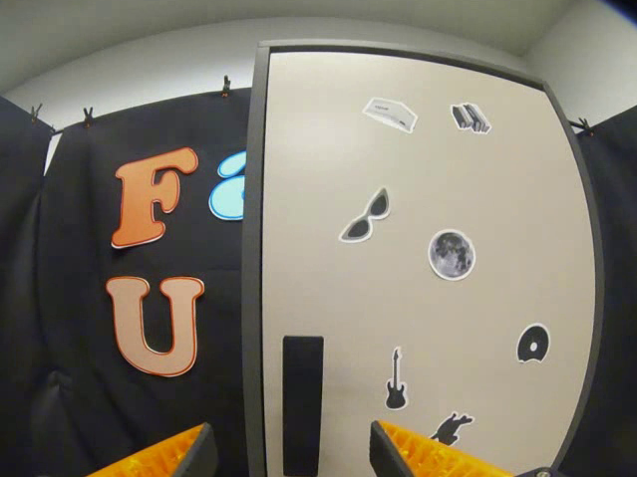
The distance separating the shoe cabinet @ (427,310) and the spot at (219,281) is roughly 0.601 m.
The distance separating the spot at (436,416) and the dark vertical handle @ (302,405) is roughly 0.121 m.
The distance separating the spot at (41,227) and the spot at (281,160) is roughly 0.950 m.
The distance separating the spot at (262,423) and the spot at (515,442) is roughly 0.261 m.
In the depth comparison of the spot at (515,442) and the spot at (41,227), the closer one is the spot at (515,442).
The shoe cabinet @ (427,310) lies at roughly 0.252 m from the camera.
